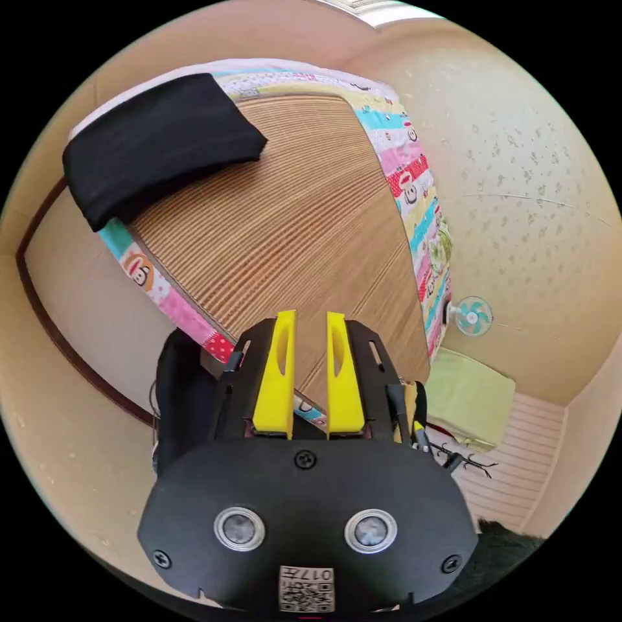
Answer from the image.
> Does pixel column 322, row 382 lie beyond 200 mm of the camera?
yes
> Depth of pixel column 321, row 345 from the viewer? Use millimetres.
496
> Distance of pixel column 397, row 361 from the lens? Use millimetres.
885
